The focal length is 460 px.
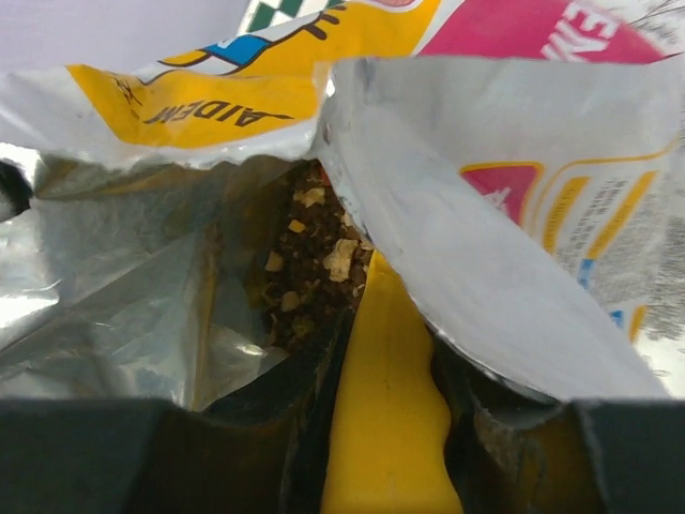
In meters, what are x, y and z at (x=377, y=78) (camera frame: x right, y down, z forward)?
(0.009, -0.044, 0.115)

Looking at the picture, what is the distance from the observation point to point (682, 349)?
0.251 meters

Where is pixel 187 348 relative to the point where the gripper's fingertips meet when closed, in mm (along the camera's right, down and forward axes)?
(-73, 15, 33)

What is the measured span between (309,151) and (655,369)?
26.9 cm

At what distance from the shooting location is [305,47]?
0.162 m

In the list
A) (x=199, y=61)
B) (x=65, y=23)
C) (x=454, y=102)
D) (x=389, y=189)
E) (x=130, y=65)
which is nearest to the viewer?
(x=389, y=189)

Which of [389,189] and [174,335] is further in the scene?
[174,335]

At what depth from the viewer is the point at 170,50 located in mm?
604

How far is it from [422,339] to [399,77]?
0.067 metres

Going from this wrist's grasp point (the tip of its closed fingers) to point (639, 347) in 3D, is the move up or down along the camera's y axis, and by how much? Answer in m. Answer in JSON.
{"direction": "down", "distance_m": 0.036}

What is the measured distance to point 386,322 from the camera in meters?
0.120

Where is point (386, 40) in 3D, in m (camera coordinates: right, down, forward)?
(0.017, -0.080, 0.171)

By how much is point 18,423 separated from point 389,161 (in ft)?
0.282

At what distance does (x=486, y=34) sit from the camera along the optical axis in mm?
175

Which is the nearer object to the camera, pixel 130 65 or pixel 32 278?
pixel 32 278

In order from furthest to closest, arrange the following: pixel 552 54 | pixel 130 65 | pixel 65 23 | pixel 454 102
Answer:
pixel 130 65, pixel 65 23, pixel 552 54, pixel 454 102

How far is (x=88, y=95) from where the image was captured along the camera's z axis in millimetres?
118

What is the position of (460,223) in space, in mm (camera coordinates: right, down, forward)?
(27, -8, 103)

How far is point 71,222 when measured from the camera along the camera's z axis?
149 mm

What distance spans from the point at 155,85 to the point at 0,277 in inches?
3.20

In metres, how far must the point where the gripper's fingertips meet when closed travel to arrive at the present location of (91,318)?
0.106

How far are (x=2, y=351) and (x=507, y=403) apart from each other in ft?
0.538

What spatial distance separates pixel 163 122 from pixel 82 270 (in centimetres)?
6.8

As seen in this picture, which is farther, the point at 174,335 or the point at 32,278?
the point at 174,335

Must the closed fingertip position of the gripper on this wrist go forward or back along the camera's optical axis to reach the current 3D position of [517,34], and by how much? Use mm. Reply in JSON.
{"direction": "forward", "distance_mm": 28}

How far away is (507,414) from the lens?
66mm

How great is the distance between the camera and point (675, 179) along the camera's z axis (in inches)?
10.24
